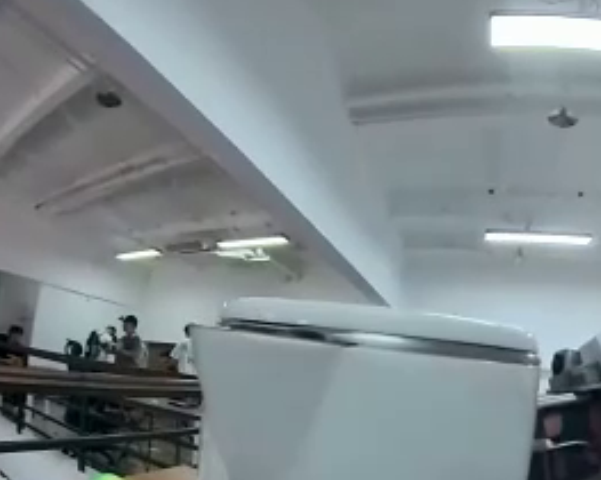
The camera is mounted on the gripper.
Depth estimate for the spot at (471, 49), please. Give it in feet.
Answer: approximately 8.4 ft
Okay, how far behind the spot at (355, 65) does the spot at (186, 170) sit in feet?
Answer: approximately 5.6 ft
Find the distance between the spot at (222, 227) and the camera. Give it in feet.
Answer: approximately 19.3 ft
